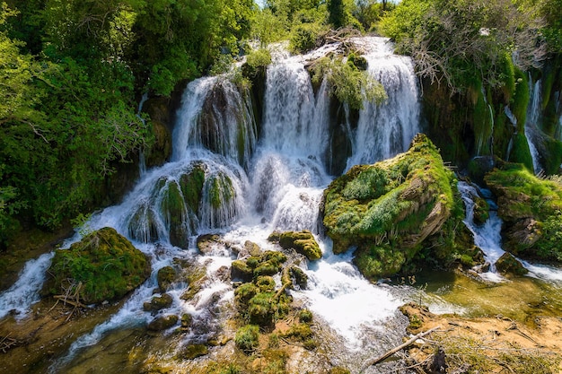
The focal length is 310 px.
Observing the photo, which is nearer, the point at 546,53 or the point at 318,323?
the point at 318,323

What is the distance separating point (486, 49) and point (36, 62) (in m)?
16.9

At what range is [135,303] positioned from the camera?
8430 millimetres

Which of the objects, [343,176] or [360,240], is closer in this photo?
[360,240]

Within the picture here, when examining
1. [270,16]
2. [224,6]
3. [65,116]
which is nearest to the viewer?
[65,116]

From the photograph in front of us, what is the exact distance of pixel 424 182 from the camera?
9922 mm

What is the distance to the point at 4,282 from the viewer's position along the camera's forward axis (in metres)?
8.36

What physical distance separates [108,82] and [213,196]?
17.7 ft

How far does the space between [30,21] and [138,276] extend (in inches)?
389

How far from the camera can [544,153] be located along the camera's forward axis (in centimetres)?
1584

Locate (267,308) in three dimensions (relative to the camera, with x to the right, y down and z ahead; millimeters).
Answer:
(-348, 3027, 7660)

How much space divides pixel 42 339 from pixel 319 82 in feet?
44.4

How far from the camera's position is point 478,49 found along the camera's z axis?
13.4 m

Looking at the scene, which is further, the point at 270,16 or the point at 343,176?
the point at 270,16

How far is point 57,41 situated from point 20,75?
3928 millimetres

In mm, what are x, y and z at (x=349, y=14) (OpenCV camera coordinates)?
(5055, -12688, 22578)

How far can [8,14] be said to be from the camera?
798 centimetres

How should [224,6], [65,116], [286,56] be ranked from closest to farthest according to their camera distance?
[65,116], [224,6], [286,56]

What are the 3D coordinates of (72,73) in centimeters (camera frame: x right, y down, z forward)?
(-635, -347, 933)

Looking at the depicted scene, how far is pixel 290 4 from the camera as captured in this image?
26906 millimetres

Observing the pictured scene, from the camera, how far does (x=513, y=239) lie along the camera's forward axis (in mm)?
10875

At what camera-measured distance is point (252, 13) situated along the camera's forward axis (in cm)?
1733

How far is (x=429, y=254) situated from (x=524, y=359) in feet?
14.5
